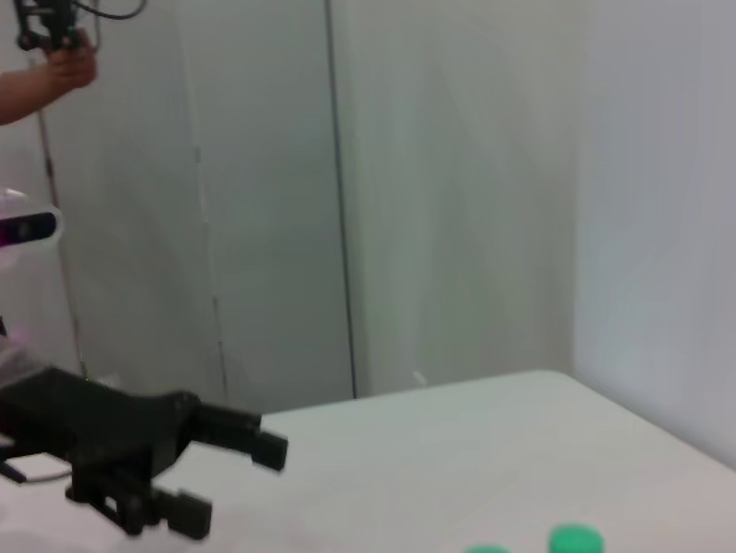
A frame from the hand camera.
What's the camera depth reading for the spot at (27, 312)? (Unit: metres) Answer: 1.58
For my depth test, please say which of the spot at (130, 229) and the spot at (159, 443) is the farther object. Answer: spot at (130, 229)
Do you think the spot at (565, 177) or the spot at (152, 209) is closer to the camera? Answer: spot at (565, 177)
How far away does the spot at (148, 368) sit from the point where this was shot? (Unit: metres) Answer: 1.68
